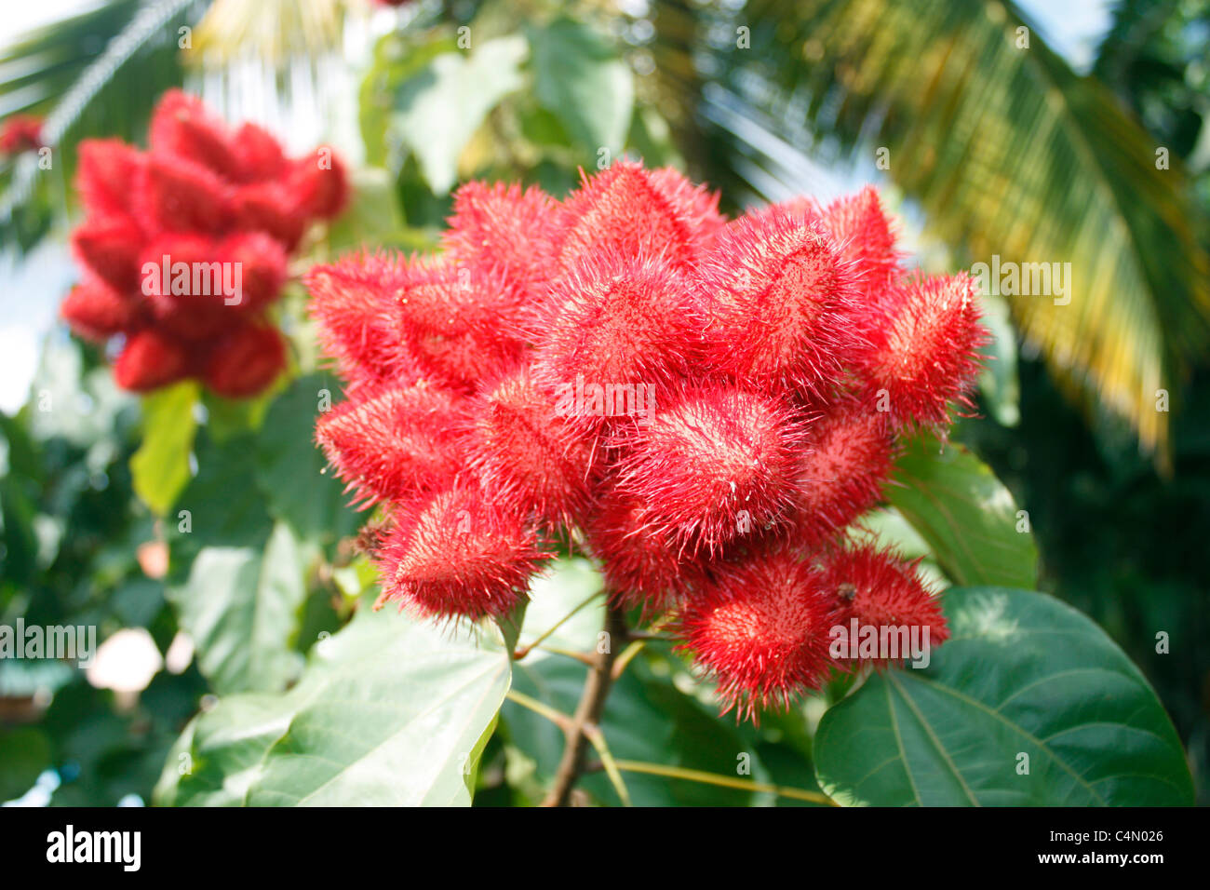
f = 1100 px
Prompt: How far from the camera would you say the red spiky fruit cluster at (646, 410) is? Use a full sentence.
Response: The range from the camera to the red spiky fruit cluster at (646, 410) is 25.3 cm.

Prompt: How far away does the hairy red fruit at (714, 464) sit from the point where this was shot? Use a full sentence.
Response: Measured from the camera, the hairy red fruit at (714, 464) is 23.8 cm away.

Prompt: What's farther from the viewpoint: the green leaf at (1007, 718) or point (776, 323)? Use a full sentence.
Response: Ranking the green leaf at (1007, 718) and point (776, 323) by depth, the farther comes out as the green leaf at (1007, 718).

